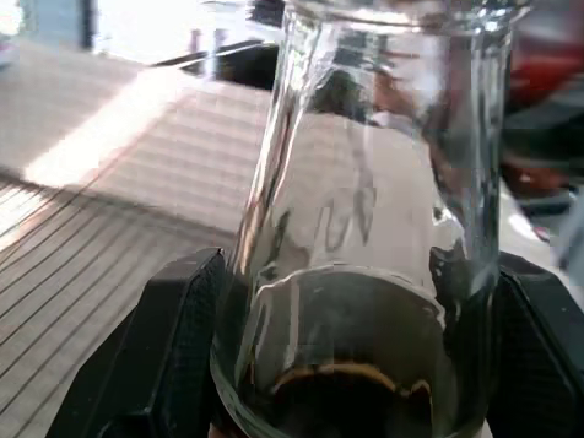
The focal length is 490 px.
d(the spot at pixel (1, 319), the spot at pixel (534, 274)) (mm): 263
d(the spot at pixel (43, 344), the spot at pixel (84, 147)) (mm): 240
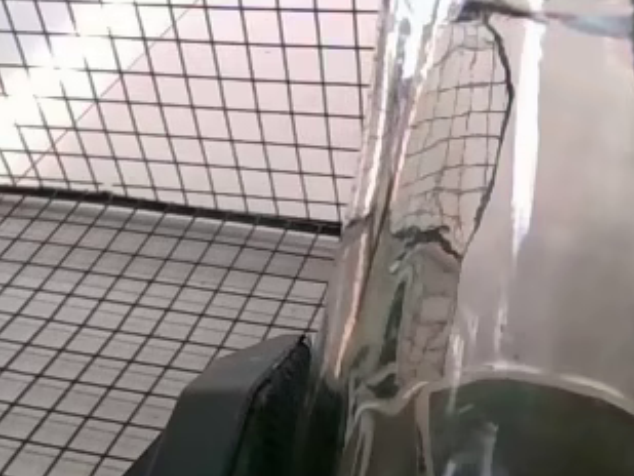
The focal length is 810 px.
d(the spot at pixel (35, 228), the spot at pixel (54, 243)) (mm): 17
d(the spot at pixel (13, 431), the spot at pixel (347, 405)) (mm): 203
